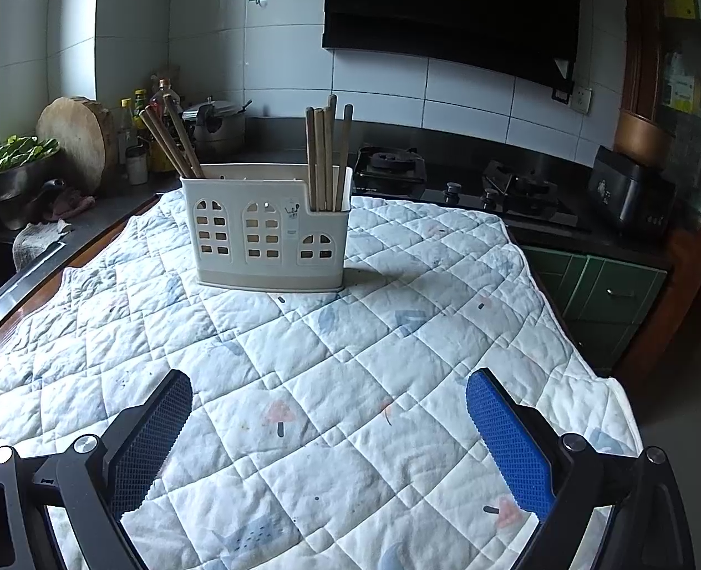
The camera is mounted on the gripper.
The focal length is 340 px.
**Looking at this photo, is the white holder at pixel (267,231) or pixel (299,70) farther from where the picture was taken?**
pixel (299,70)

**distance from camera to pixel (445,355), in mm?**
345 mm

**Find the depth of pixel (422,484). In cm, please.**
22.5 cm

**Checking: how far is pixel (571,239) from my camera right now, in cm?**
73.6 cm

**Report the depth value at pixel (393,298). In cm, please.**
42.2 cm

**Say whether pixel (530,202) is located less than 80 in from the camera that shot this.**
yes

